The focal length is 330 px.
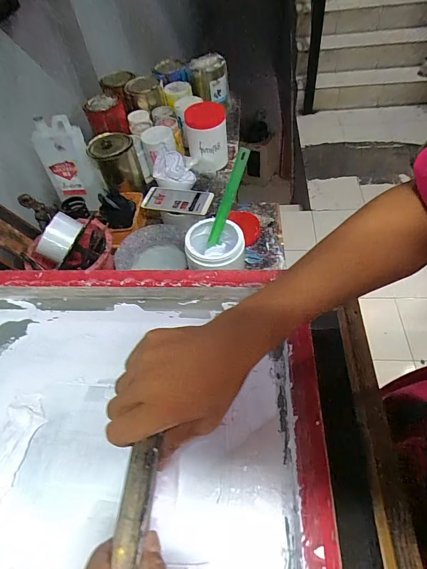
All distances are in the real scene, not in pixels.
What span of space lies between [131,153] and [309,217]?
1360mm

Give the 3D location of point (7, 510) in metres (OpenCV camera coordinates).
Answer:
(-0.202, 0.221, 0.324)

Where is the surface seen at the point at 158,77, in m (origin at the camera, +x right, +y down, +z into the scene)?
(-0.162, -0.612, 0.978)

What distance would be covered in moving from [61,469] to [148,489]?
161 millimetres

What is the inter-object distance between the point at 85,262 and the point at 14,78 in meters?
0.55

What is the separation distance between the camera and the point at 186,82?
965mm

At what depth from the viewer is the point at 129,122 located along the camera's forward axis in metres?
0.92

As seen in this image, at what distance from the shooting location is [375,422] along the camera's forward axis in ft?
1.15

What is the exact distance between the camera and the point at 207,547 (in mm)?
301

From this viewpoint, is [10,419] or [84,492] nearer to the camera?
[84,492]

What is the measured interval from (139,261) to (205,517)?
490 mm

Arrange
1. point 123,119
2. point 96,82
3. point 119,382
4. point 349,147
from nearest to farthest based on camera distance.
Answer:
point 119,382 → point 123,119 → point 96,82 → point 349,147

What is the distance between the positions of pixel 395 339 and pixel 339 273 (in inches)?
50.75

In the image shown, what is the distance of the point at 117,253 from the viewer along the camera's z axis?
0.68 metres

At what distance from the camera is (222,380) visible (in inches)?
10.31

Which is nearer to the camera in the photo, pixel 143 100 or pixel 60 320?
pixel 60 320

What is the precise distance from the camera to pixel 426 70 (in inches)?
82.41

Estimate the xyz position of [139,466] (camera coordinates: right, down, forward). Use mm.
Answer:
(-55, 135, 246)

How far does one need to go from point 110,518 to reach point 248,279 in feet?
0.98

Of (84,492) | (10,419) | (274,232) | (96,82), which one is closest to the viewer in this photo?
(84,492)

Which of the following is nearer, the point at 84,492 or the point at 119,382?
the point at 119,382

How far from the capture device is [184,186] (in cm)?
82.6

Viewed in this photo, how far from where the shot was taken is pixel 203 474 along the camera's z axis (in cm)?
33.0
